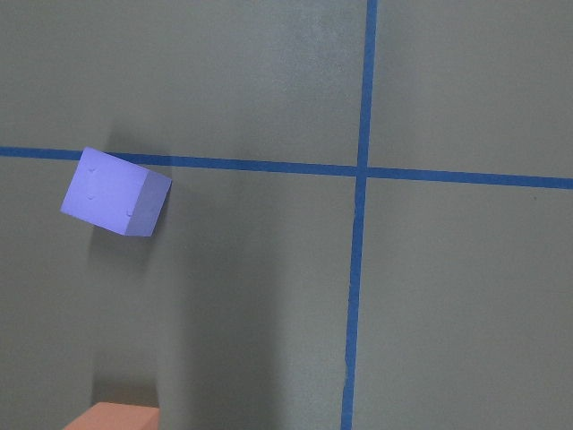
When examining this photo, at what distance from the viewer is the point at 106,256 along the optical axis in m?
0.409

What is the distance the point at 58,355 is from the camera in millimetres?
405

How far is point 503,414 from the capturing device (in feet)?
1.253

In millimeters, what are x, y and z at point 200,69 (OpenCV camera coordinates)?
(-88, -146, 418)

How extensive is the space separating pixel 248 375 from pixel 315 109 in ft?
0.874

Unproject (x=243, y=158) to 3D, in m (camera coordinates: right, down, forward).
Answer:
(-0.042, -0.055, 0.409)

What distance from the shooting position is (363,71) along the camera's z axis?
0.410 meters

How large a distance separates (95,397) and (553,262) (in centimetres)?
45.8

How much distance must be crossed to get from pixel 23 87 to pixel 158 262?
0.757 ft

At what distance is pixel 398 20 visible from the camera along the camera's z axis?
41.1 cm

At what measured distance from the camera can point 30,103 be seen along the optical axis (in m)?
0.424

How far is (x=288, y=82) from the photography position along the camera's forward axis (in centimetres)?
41.2

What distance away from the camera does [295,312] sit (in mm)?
397

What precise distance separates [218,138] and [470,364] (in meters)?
0.324

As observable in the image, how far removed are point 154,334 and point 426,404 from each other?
267mm

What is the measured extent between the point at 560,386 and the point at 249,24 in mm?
459

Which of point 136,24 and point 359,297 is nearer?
point 359,297

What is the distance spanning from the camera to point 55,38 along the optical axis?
427 millimetres

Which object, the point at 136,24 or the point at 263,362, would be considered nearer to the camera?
the point at 263,362

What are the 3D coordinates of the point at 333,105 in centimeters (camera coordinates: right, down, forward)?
(4.6, -10.7, 40.9)
